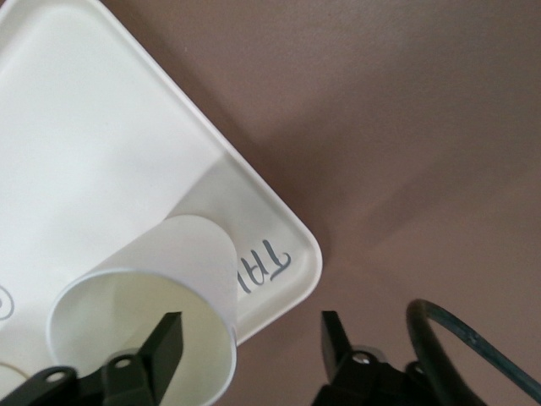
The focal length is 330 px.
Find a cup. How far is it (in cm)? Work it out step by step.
Position in the image: (179, 266)
Edge pixels: (51, 310), (235, 310)
Apparent size = 235 − 51 = 184 px
Real size ≈ 7.2 cm
Distance from the camera = focal length × real size ÷ apparent size = 330 × 7.2 ÷ 184 = 12.9 cm
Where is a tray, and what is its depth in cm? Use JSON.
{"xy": [110, 152], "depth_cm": 18.9}
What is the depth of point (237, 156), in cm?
18.3
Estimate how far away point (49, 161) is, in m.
0.191
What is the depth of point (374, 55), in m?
0.172
